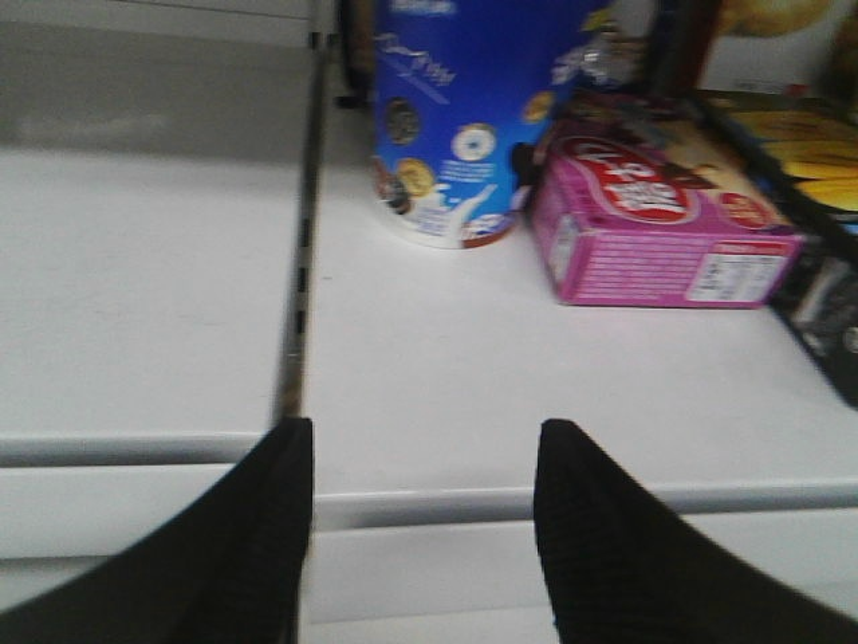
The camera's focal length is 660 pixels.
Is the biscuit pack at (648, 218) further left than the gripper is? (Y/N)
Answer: N
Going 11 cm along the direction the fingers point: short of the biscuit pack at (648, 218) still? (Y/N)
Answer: Y
